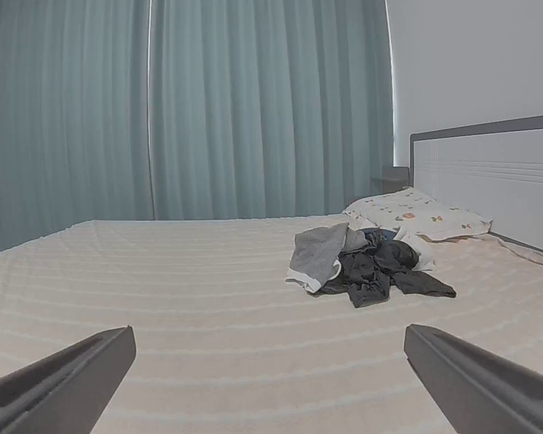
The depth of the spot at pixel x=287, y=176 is 7 feet.
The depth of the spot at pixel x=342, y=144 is 6 feet.
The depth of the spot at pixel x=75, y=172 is 6 feet.
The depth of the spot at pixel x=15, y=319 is 2 feet.
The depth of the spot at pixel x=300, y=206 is 7 feet.
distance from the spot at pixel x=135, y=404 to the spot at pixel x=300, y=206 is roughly 6 feet
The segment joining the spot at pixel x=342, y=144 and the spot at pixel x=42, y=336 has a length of 6 feet.
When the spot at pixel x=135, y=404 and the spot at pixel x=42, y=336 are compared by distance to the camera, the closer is the spot at pixel x=135, y=404.
